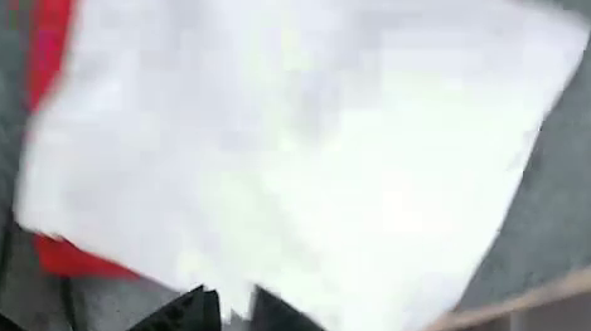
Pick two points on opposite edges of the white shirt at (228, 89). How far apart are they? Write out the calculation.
Real size ≈ 19.6 cm
Edge pixels: (70, 26), (511, 202)
Size in pixels = sqrt((511 - 70)^2 + (202 - 26)^2) = 475 px
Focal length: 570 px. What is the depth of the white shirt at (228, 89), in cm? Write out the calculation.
Depth = focal length * real size / size in pixels = 570 * 19.6 / 475 = 23.5 cm
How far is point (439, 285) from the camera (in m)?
0.26
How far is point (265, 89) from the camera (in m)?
0.23
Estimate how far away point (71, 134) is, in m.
0.22
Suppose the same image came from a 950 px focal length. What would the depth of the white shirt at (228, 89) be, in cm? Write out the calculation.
Depth = focal length * real size / size in pixels = 950 * 19.6 / 475 = 39.2 cm
